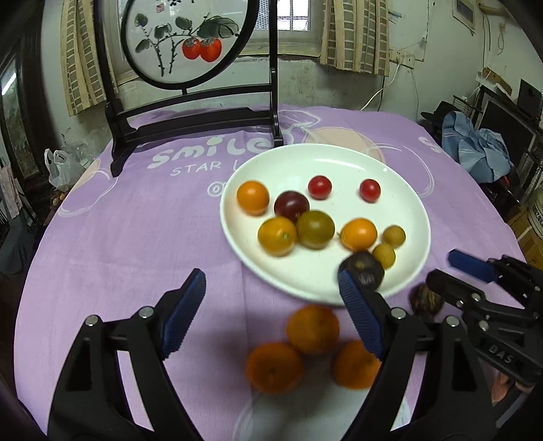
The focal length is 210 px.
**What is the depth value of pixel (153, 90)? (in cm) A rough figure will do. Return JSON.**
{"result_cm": 77}

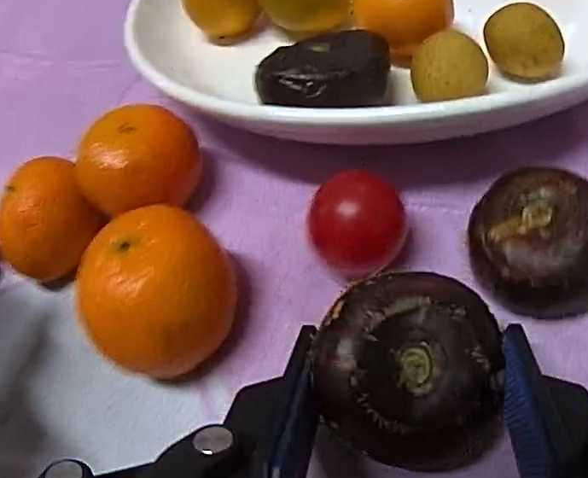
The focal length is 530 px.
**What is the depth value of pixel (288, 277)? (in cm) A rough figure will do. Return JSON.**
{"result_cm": 15}

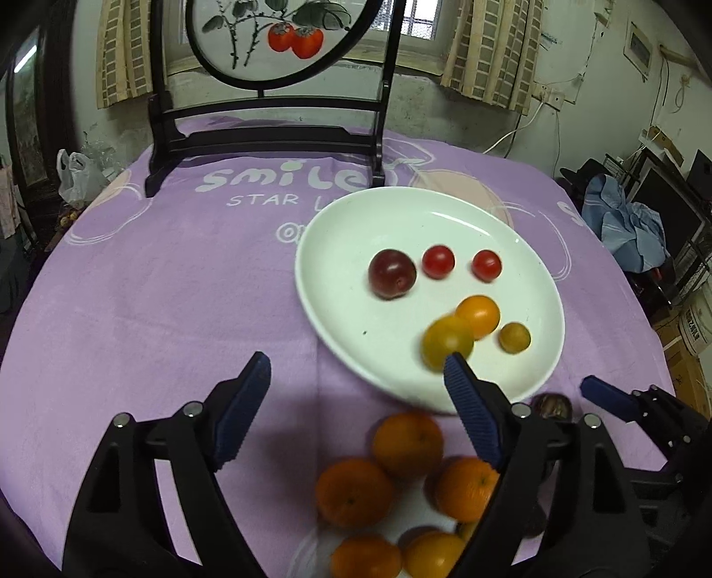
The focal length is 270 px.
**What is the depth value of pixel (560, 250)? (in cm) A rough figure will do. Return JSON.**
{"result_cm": 31}

